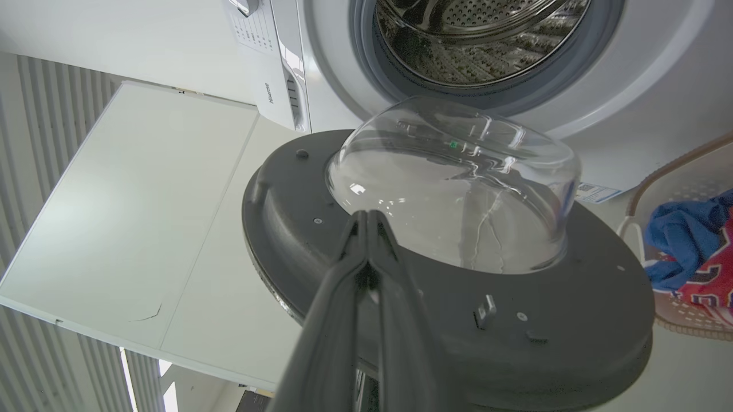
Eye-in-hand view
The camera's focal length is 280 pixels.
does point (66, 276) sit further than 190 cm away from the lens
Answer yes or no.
no

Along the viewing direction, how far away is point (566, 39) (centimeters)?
38.9 cm

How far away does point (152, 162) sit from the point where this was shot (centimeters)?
129.8 cm

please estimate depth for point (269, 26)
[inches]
16.8 in

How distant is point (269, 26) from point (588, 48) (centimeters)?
45.2 cm

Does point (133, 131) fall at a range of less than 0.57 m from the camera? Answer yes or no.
no

